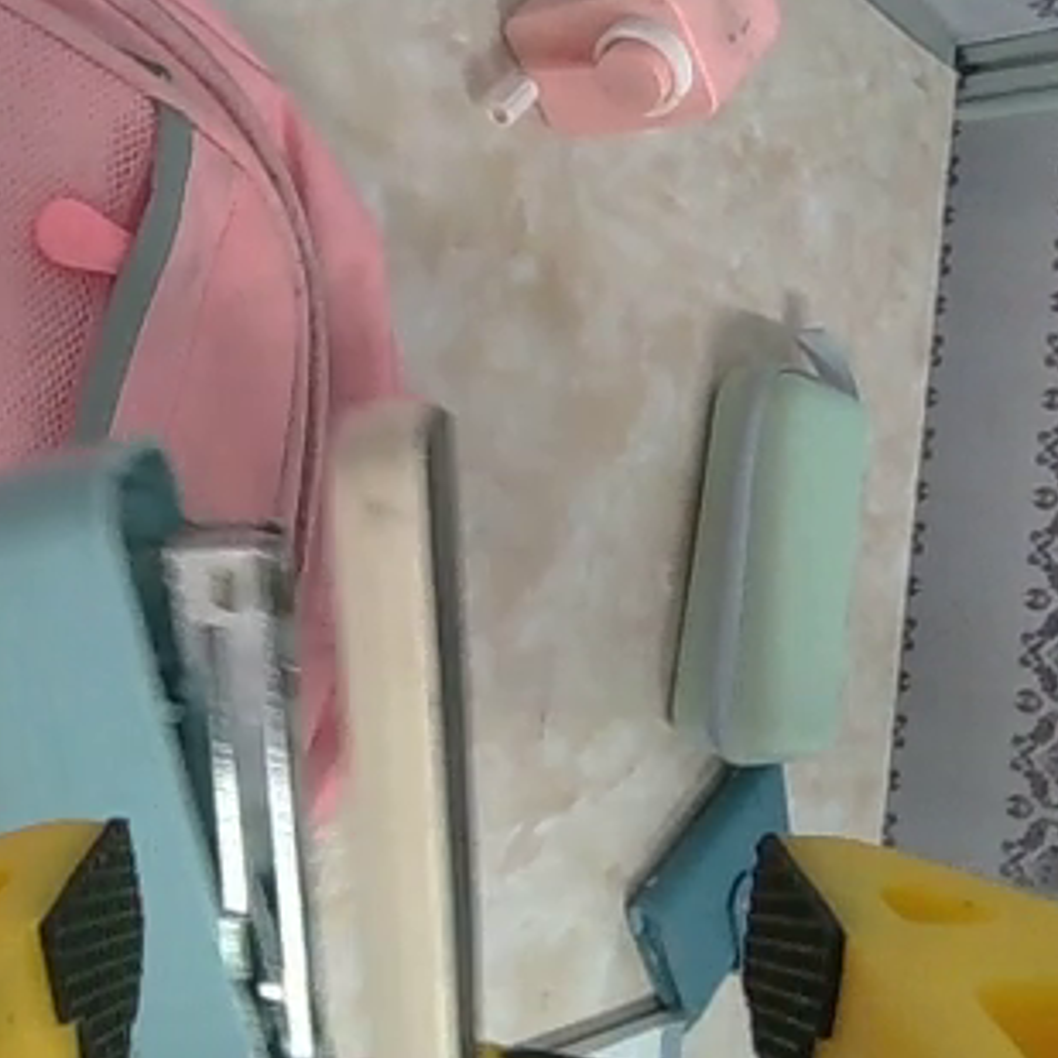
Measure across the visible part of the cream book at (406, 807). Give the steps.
Real size ≈ 1.6 cm
Edge pixels: (340, 810), (466, 805)
Size in pixels = √((466 - 340)² + (810 - 805)²) = 126 px
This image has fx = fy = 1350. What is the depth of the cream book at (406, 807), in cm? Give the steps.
Depth = focal length · real size / size in pixels = 1350 · 1.6 / 126 = 17.1 cm
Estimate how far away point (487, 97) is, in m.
0.500
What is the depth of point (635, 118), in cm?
48.1
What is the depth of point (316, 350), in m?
0.337
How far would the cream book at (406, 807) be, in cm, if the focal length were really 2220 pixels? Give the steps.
Depth = focal length · real size / size in pixels = 2220 · 1.6 / 126 = 28.2 cm
